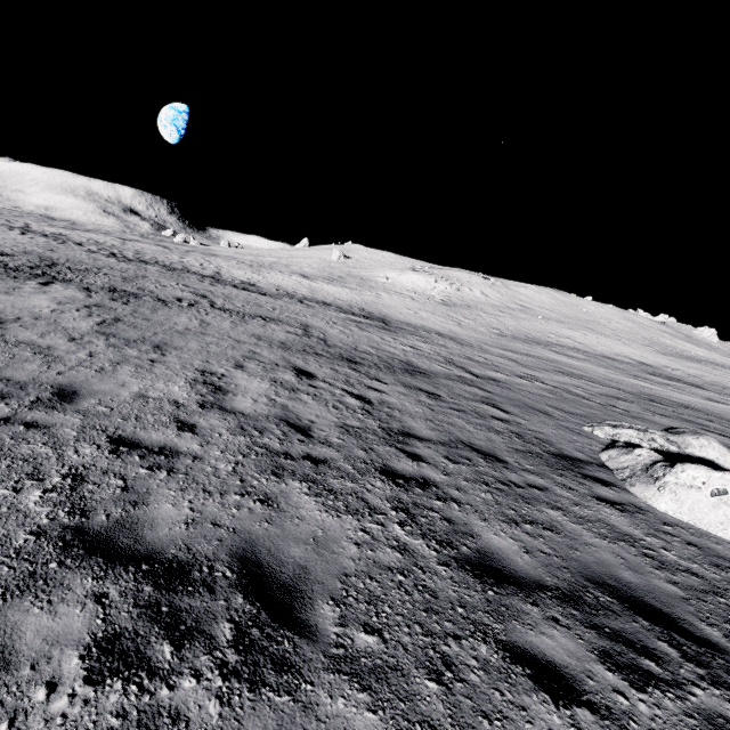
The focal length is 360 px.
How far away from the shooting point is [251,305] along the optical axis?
74.2ft

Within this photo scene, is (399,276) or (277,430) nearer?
(277,430)

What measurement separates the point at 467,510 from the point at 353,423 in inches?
130

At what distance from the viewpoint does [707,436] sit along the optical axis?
38.7 feet

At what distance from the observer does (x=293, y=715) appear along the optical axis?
7.72ft

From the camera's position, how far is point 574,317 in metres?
53.6

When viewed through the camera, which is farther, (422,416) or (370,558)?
(422,416)

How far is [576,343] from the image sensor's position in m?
39.5

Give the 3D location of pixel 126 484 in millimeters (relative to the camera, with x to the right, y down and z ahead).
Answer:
(-2918, 1455, 4457)

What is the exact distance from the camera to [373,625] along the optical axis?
3.15 metres

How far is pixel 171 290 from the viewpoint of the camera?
70.5 ft

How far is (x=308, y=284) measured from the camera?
44406mm

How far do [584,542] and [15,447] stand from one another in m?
7.81

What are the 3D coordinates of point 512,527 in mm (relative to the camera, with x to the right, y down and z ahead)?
(2107, 2319, 5207)

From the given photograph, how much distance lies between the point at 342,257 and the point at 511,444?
231 feet

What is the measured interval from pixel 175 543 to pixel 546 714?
3.48 metres

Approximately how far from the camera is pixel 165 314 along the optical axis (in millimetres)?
15000

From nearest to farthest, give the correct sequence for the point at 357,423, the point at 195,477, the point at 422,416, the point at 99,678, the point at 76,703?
the point at 76,703
the point at 99,678
the point at 195,477
the point at 357,423
the point at 422,416

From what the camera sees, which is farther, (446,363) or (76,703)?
(446,363)

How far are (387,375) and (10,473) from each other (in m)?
10.0

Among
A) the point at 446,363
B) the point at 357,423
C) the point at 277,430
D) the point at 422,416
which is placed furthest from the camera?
the point at 446,363

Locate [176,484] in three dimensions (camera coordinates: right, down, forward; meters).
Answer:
(-2.41, 1.52, 4.66)

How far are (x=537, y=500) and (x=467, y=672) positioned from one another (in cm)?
397
